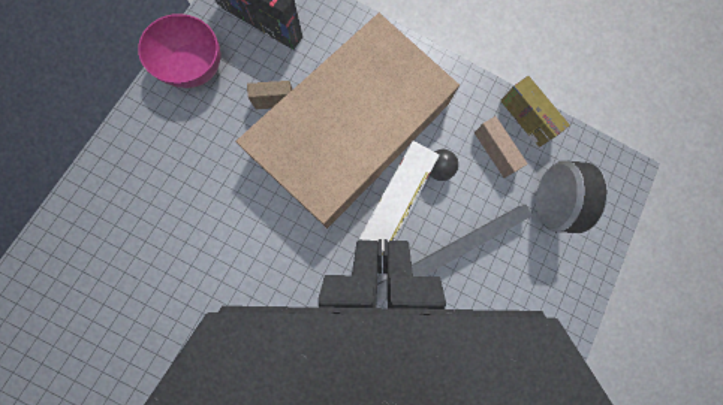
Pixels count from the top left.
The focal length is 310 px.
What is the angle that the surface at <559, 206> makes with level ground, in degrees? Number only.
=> 90
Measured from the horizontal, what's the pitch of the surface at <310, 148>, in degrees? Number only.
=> 0
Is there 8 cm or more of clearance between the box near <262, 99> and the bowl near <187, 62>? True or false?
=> False.
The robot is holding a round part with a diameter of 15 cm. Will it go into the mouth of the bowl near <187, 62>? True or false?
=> False.
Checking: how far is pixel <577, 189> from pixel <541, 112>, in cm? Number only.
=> 12
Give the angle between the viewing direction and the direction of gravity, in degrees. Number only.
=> 11
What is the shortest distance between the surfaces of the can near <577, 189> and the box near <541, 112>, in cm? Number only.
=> 4
